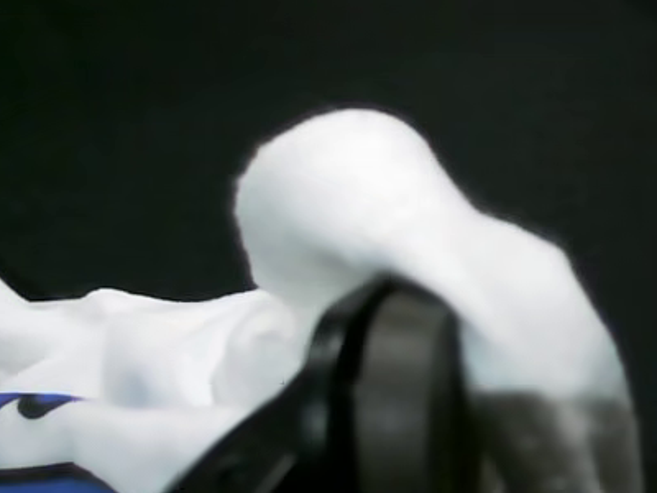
Q1. Give the depth of the spot at pixel (326, 45) relative to the camera.
A. 418 millimetres
B. 798 millimetres
A1. A

Q2. how far away is the spot at pixel (326, 45) from the spot at pixel (585, 267)
A. 153 millimetres
B. 298 millimetres
A2. A

Q3. What distance is the spot at pixel (578, 255) from the camera at?
A. 751 millimetres
B. 346 millimetres
A3. B

Q4. Please report the distance between the lens and the spot at pixel (56, 253).
A. 251 millimetres
B. 368 millimetres
C. 171 millimetres
D. 540 millimetres
A4. B

Q5. How far off is the spot at pixel (378, 442) from the spot at pixel (578, 255)?
A. 607 millimetres
B. 281 millimetres
A5. B

Q6. Less than 200 millimetres from the camera: is that where the spot at pixel (478, 142) is?
A. No
B. Yes
A6. A

